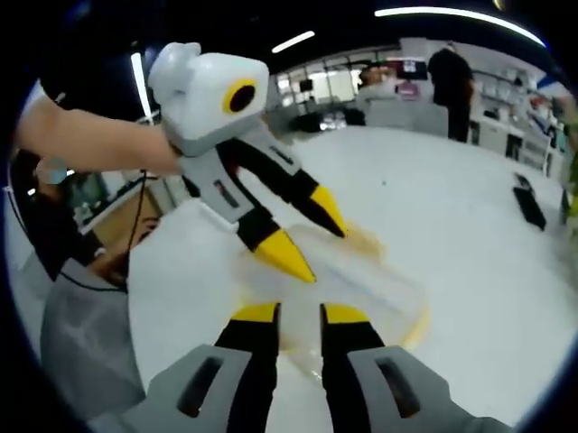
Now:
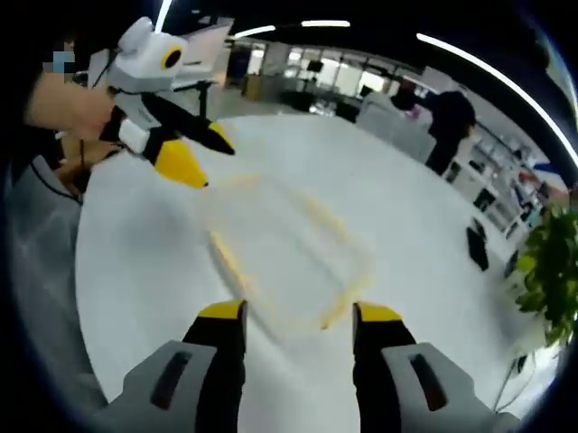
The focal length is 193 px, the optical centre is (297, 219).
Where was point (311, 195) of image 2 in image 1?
[350, 222]
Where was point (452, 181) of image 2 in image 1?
[477, 142]
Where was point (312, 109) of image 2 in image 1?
[322, 126]
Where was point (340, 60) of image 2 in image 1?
[326, 70]
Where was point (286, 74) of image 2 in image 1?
[284, 103]
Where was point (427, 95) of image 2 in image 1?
[416, 66]
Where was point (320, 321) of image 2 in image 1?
hidden
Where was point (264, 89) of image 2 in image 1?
[275, 125]
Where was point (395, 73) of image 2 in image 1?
[378, 59]
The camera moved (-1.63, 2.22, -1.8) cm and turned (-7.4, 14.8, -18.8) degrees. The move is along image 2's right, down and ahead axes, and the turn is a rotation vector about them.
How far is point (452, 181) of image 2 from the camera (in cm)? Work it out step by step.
Same point in image 1: (477, 142)
Lens distortion: too large to triangulate
Estimated depth ≈ 193.7 cm
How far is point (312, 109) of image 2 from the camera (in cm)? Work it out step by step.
Same point in image 1: (322, 126)
Lens distortion: too large to triangulate
Estimated depth ≈ 423.4 cm
